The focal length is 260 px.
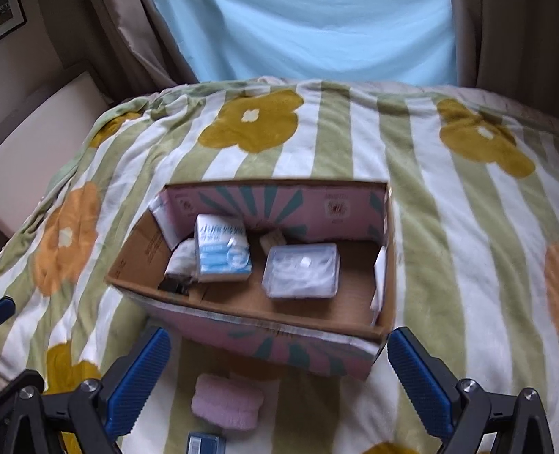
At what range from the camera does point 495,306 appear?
8.70 inches

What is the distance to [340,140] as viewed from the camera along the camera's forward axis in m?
0.464

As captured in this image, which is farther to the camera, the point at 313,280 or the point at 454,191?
the point at 454,191

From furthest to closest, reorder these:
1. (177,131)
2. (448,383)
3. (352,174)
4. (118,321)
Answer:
(177,131), (352,174), (118,321), (448,383)

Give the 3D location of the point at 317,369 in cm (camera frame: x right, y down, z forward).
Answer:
(3.8, 13.8, 22.3)

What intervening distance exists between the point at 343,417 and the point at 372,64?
2.979ft

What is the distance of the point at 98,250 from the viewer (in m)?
0.402

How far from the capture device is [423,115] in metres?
0.482

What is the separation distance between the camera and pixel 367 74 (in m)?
0.720

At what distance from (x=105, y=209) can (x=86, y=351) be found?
0.962 feet

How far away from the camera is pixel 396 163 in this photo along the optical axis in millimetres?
409

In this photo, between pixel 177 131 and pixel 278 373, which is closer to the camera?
pixel 278 373

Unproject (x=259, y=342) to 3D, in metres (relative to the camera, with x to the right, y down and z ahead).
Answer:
(-0.017, 0.098, 0.204)

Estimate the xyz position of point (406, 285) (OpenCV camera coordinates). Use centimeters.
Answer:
(14.3, 6.1, 26.0)

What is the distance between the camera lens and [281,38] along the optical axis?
2.193ft

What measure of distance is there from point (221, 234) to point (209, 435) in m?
0.242

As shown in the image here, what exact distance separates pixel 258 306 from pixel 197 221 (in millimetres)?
133

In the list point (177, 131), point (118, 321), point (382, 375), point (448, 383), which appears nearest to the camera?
point (448, 383)

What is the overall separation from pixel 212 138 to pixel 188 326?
418mm

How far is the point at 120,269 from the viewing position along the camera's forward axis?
0.262 meters

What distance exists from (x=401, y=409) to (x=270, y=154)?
17.22 inches

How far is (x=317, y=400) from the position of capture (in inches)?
8.51

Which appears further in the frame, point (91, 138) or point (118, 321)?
point (91, 138)
